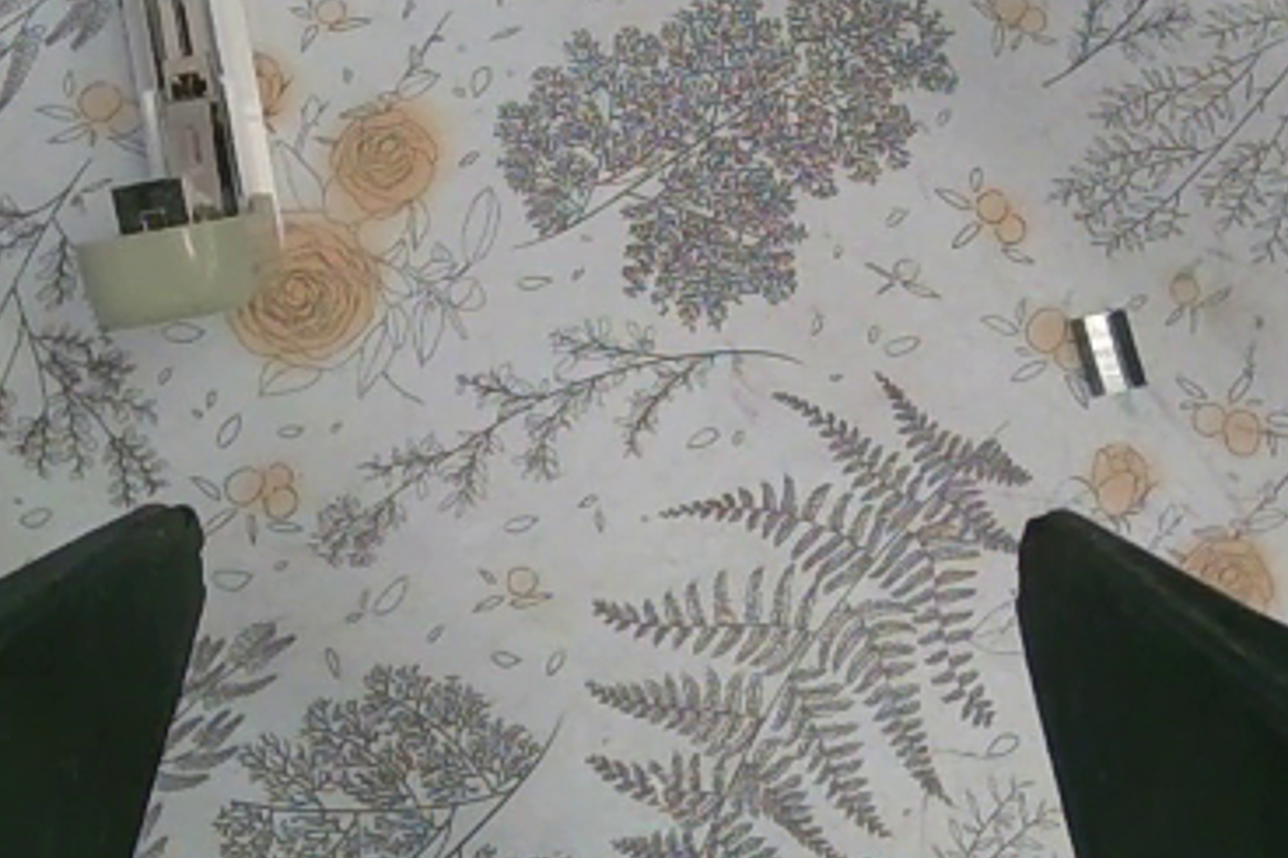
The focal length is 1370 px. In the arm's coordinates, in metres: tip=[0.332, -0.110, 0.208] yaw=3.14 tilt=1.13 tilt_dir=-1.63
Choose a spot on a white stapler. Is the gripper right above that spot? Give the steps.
White stapler: pixel (201, 225)
Where the gripper would land: (516, 635)
Gap right in the picture ~ -0.073 m
Gap up in the picture ~ 0.085 m
Picture right, in the arm's axes = (cos(yaw), sin(yaw)) = (cos(3.14), sin(3.14)) = (-1.000, 0.002)
Picture up, in the arm's axes = (-sin(yaw), cos(yaw)) = (-0.002, -1.000)
Move = gap right * picture right + gap up * picture up = -0.073 * (-1.000, 0.002) + 0.085 * (-0.002, -1.000) = (0.073, -0.085) m
Target = tip + move = (0.332, -0.110) + (0.073, -0.085) = (0.405, -0.195) m
Length of the move = sqrt(0.073**2 + (-0.085)**2) = 0.112 m
Lined up (within 0.02 m)? 0.112 >= 0.02, so no
